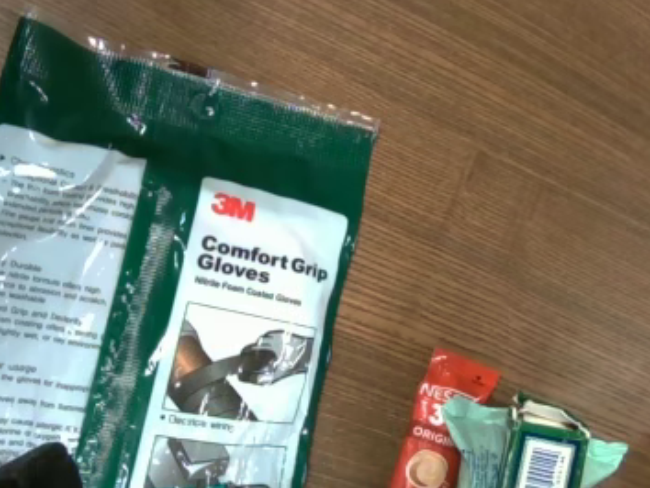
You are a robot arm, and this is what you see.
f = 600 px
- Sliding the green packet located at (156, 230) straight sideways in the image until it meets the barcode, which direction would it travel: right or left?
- right
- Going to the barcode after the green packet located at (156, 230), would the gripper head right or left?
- right
